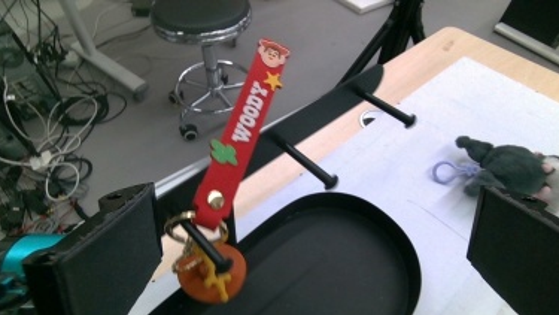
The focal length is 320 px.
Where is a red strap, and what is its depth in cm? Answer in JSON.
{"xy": [231, 150], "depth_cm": 15.1}
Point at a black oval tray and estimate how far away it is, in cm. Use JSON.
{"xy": [324, 302], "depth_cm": 30.6}
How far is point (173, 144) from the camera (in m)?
1.27
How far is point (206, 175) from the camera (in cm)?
14.7
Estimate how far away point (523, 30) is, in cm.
170.1
